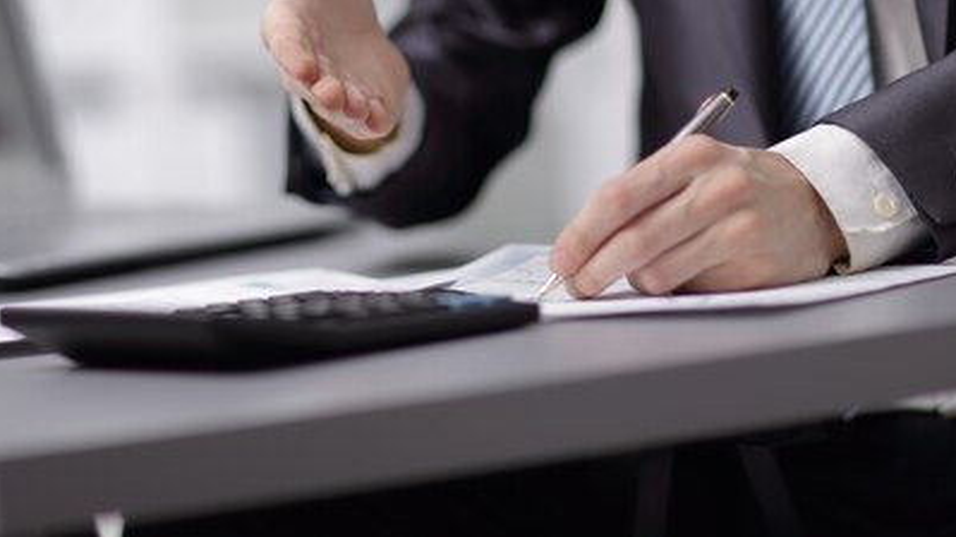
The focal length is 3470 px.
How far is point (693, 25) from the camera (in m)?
2.078
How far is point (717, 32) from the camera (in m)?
2.058
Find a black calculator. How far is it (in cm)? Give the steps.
Pixel: (264, 327)
Opposite edges: (1, 322), (533, 312)
Apparent size = sqrt((533 - 1)^2 + (322 - 312)^2) = 532 px
Physical size: about 21.6 cm
Distance = focal length * physical size / apparent size = 3470 * 21.6 / 532 = 140.9 cm
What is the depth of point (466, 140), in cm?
208.3
